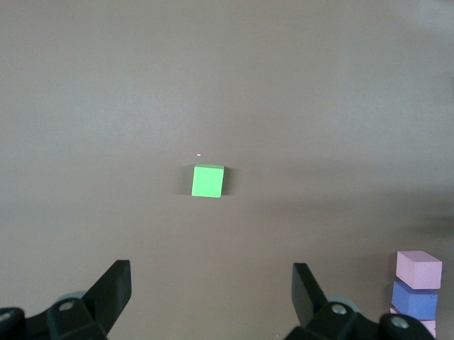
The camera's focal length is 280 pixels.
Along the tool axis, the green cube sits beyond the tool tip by forty centimetres.
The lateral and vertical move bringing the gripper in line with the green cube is three centimetres left and zero centimetres up.
